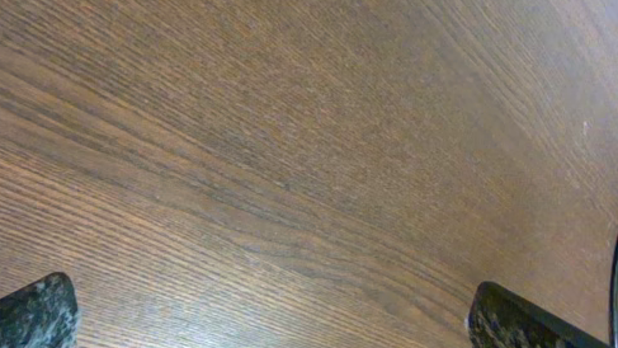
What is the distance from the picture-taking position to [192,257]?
0.181 meters

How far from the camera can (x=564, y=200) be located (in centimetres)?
38.5

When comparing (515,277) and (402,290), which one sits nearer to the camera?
(402,290)

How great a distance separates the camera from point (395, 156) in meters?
0.251

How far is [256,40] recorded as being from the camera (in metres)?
0.189

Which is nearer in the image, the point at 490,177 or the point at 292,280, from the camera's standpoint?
the point at 292,280

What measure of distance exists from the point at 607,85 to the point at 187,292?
44.3 centimetres

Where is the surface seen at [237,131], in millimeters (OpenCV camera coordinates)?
(-33, -20, 189)

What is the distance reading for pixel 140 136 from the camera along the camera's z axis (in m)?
0.163

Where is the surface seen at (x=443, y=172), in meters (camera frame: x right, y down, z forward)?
(0.089, -0.002, 0.280)

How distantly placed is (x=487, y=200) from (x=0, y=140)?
0.983 feet

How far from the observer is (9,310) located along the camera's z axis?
0.071m

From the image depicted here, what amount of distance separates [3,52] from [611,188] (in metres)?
0.525

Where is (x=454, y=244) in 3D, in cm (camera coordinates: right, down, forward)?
(10.1, 4.9, 29.5)

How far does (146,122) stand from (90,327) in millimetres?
84

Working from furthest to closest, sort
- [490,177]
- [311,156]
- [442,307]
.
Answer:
[490,177]
[442,307]
[311,156]

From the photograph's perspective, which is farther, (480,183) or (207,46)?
(480,183)

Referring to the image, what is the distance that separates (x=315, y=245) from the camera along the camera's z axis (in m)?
0.222

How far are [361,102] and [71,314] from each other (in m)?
0.178

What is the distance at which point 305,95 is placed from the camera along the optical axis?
209 millimetres

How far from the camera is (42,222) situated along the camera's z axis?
0.478ft

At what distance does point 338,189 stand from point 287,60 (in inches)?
2.94

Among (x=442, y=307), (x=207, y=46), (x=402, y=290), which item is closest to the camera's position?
(x=207, y=46)
